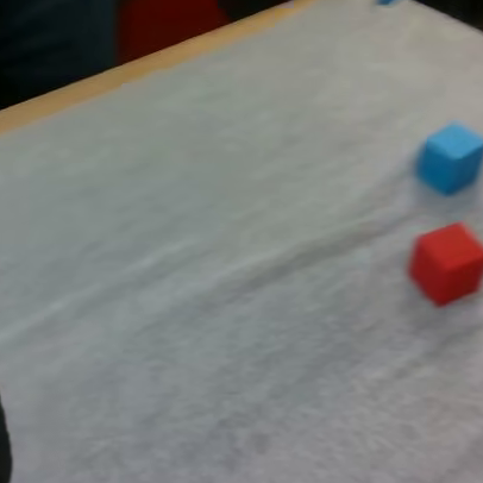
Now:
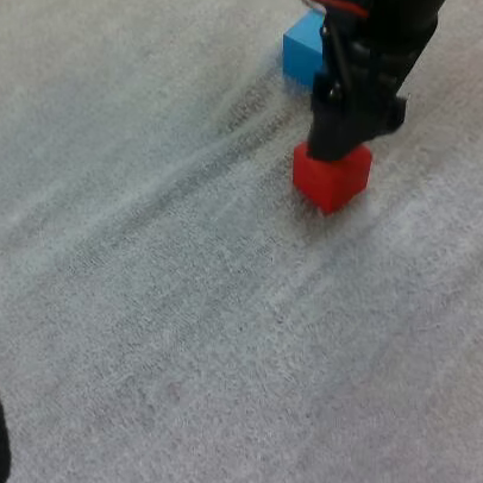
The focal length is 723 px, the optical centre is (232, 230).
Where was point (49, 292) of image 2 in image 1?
[163, 331]
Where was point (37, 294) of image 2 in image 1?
[152, 331]
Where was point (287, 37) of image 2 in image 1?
[422, 142]
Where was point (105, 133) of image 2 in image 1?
[239, 204]
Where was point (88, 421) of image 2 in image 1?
[177, 453]
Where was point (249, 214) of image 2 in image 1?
[360, 295]
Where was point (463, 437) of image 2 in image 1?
out of view
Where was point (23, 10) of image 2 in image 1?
[187, 94]
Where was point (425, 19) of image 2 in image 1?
moved
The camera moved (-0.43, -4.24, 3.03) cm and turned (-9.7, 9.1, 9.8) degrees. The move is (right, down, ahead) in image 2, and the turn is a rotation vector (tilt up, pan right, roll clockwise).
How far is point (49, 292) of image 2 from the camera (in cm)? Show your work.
Same point in image 1: (163, 331)
Lens distortion: small
With the camera's turn undone = (163, 331) rotated by (9.7, -9.1, -9.8) degrees = (54, 230)
Disparity in y = 230 - 292 = -62 px
Pixels from centre = 230 - 230 = 0 px
Depth = (focal length * move down - pixels from centre * move ahead) / disparity = (723 * (-4.24) - 0 * 3.03) / (-62) = (-3065.52 - 0) / (-62) = -3065.52 / (-62) = 49.4 cm
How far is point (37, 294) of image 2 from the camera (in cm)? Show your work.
Same point in image 1: (152, 331)
Lens distortion: small
With the camera's turn undone = (152, 331) rotated by (9.7, -9.1, -9.8) degrees = (43, 232)
Disparity in y = 232 - 294 = -62 px
Pixels from centre = 232 - 230 = 2 px
Depth = (focal length * move down - pixels from centre * move ahead) / disparity = (723 * (-4.24) - 2 * 3.03) / (-62) = (-3065.52 - 6.06) / (-62) = -3071.58 / (-62) = 49.5 cm
